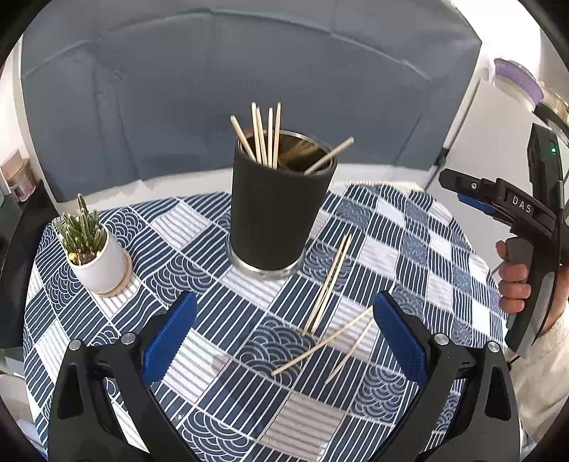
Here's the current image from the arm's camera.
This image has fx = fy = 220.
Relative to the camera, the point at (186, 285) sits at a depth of 10 inches.
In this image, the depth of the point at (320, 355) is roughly 9 inches.
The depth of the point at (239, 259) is 11 inches.
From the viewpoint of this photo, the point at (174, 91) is 10 inches away.
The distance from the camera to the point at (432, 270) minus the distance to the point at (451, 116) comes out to -6 inches.
